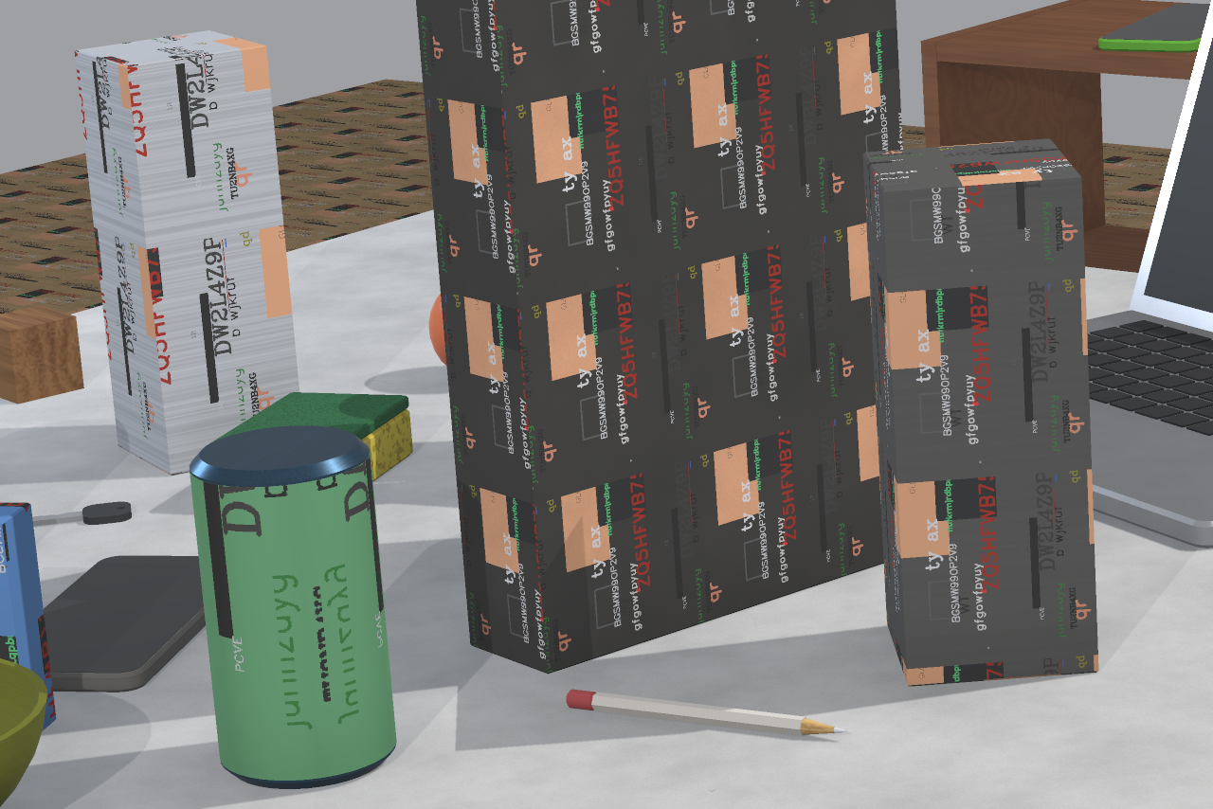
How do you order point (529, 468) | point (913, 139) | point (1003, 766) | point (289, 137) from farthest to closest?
point (289, 137) > point (913, 139) > point (529, 468) > point (1003, 766)

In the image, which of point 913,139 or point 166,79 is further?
point 913,139

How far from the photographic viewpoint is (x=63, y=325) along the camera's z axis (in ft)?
6.076

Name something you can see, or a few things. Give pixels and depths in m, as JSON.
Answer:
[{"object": "block", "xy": [39, 354], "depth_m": 1.846}, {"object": "box", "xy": [187, 239], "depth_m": 1.666}]

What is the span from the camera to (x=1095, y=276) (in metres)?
1.952

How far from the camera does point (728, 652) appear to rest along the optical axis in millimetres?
1383

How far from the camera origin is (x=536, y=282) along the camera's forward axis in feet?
4.384

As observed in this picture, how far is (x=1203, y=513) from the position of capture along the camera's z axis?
4.839ft

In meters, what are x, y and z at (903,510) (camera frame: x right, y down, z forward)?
(0.112, 0.040, 1.311)

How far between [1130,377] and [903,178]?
43.0 cm

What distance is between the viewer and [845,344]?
4.734 feet

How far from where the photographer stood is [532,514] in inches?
53.40

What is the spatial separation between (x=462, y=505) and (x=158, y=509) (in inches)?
11.23

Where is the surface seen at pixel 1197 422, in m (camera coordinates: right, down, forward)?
(0.273, 0.009, 1.607)

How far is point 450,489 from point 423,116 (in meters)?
5.805

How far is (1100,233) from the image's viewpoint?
2.656 m

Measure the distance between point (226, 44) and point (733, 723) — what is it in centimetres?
53.3

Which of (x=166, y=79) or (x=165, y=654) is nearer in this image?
(x=165, y=654)
